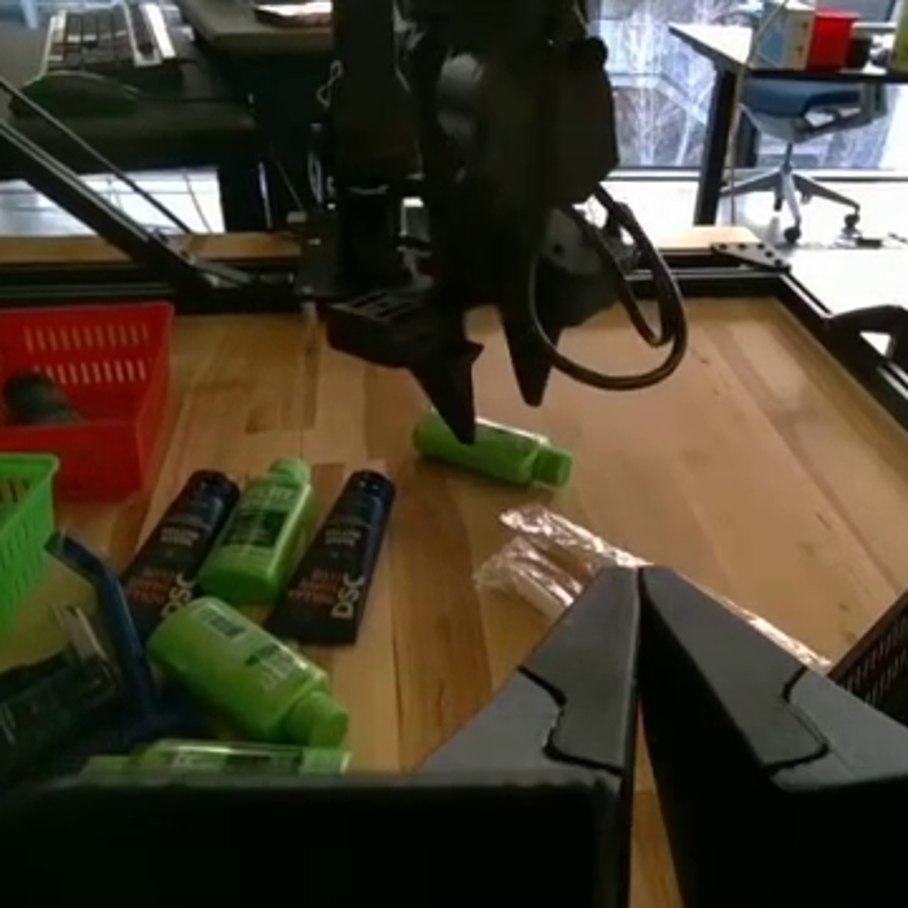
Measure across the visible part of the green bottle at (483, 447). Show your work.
Physical size ≈ 10.2 cm
Edges: (415, 428), (570, 471)
Size in the image = √((570 − 415)² + (471 − 428)²) = 161 px
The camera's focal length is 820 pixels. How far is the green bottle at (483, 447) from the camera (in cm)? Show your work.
Distance = focal length × physical size / size in the image = 820 × 10.2 / 161 = 52.0 cm
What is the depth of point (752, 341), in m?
0.682
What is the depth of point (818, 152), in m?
3.613
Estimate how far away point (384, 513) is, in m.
0.444
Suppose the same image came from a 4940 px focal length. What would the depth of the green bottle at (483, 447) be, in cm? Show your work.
Distance = focal length × physical size / size in the image = 4940 × 10.2 / 161 = 313.0 cm
